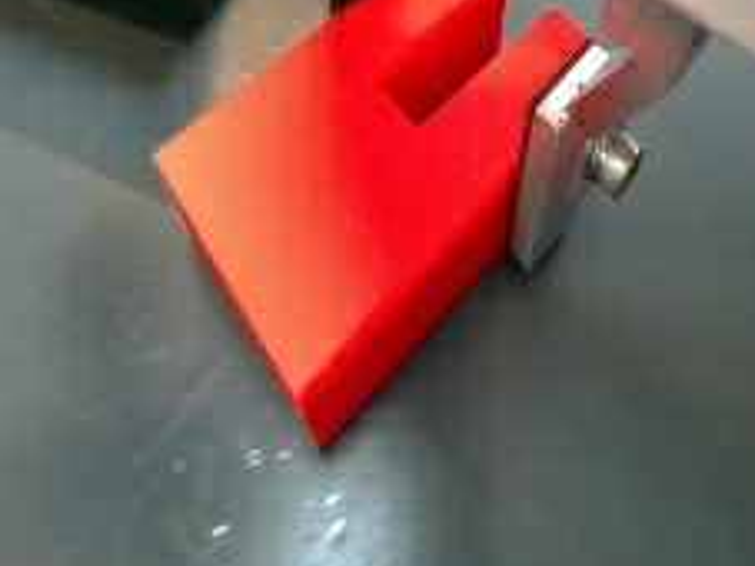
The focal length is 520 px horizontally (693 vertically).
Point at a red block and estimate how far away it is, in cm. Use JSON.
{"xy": [350, 194], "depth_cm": 12.5}
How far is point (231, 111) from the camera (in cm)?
13.7
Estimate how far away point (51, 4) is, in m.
0.183
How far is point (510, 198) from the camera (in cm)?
13.3
